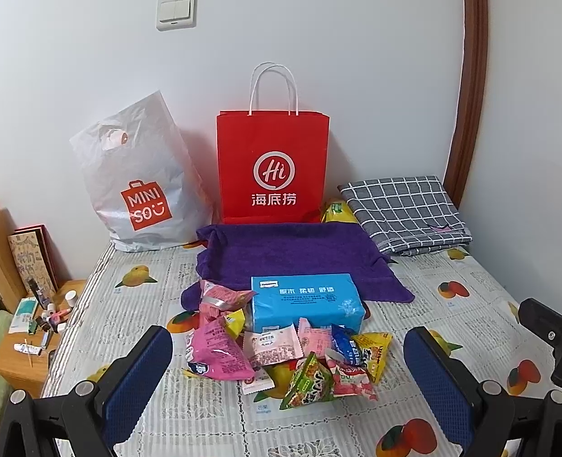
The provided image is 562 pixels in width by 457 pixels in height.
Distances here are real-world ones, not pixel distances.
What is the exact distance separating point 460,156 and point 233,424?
34.85 inches

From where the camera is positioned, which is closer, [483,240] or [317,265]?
[317,265]

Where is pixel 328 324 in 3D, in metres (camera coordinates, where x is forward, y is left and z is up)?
(0.364, -0.066, -0.132)

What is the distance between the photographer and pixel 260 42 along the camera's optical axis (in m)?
0.524

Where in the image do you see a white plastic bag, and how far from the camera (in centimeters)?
(141, 187), 49.5 centimeters

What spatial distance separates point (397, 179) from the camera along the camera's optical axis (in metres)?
0.721

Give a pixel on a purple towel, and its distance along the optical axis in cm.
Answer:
(293, 251), 57.8 cm

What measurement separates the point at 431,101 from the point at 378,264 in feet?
1.698

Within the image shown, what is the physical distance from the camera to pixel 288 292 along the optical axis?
384 mm

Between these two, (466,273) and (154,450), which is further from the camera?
(466,273)

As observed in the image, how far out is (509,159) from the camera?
1.802 feet

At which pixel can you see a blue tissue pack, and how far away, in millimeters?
[304,301], 368 millimeters

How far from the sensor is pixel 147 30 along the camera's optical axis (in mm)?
456

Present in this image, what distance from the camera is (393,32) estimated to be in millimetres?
541

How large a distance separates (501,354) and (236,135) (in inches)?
24.88

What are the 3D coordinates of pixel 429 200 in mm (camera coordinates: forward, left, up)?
(708, -419, 86)

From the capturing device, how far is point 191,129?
1.962ft

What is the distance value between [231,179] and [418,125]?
539mm

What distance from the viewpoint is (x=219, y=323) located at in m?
0.318

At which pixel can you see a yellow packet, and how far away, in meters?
[338, 212], 0.657 meters

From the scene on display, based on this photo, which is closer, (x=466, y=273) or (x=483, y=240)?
(x=466, y=273)

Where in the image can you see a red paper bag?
[273, 165]

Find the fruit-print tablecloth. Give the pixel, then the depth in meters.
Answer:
(293, 454), 0.226 meters
